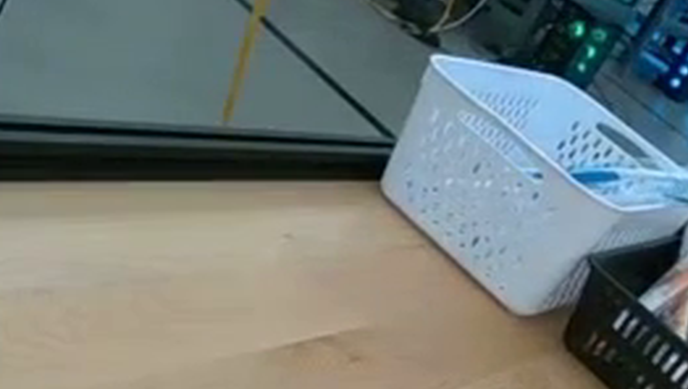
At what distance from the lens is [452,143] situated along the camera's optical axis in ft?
1.566

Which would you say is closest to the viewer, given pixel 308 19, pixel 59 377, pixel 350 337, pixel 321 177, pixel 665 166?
pixel 59 377

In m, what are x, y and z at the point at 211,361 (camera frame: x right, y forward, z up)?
(-0.049, 0.324, -0.063)

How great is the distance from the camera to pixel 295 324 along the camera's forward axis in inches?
14.48

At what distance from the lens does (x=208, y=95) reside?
2.696 m

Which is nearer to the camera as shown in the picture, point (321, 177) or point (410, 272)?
point (410, 272)

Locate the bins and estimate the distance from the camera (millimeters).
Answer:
[649,353], 422 millimeters

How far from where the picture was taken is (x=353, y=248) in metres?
0.450

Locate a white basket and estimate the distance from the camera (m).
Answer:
(492, 195), 0.463 m

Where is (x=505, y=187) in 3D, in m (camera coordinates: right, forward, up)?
(0.088, 0.457, 0.003)

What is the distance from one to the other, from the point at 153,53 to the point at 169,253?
2491 millimetres

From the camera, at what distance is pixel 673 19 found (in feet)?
14.912

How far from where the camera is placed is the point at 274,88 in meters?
3.023

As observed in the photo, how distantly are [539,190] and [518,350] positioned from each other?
3.35 inches

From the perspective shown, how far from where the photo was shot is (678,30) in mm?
4502

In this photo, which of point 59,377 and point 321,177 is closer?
point 59,377

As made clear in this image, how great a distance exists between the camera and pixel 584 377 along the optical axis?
44.2 centimetres

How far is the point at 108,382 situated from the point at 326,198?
21.2 centimetres

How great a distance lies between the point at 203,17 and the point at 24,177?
9.753 feet
